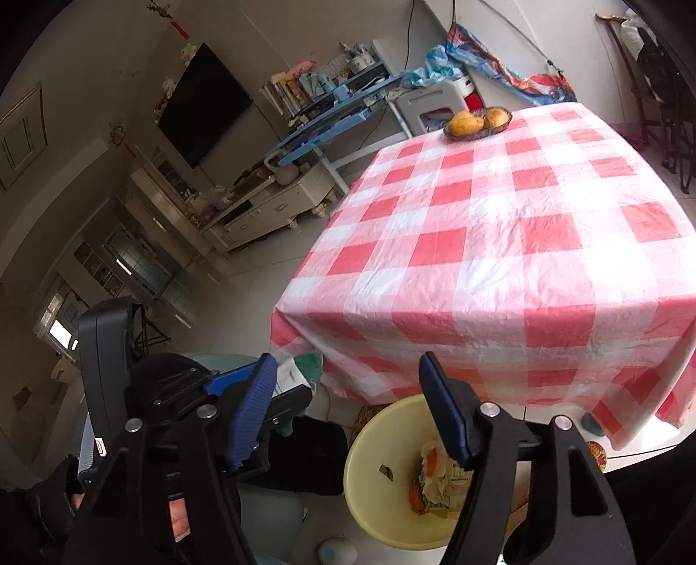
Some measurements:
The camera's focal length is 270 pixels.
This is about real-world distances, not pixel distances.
Any idea how far point 394,373 is from point 272,284?
Answer:
around 1.27 metres
Any idea how far point 243,235 is from point 183,183?
Answer:
around 1.37 metres
Any idea how far point 369,417 is from point 536,275?
Answer:
around 0.51 metres
